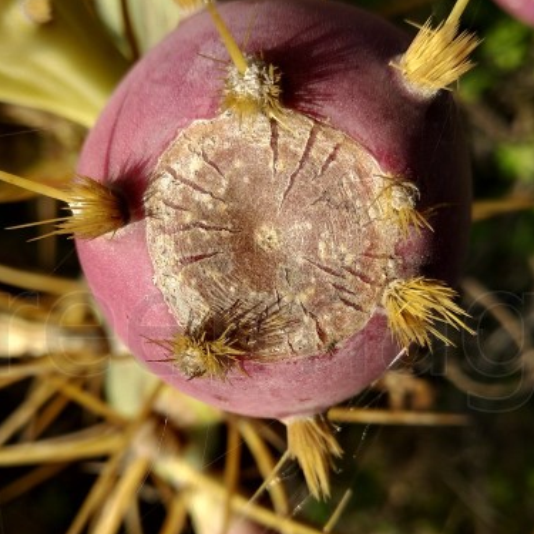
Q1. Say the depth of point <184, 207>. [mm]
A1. 161 millimetres.

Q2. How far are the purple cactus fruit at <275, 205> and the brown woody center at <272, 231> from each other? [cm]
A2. 0.3 centimetres.

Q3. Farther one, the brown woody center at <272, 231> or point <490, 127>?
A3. Point <490, 127>.

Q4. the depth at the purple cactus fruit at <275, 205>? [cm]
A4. 15.9 centimetres.

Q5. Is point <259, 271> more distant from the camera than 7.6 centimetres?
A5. Yes.

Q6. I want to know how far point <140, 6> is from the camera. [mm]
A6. 229 millimetres.

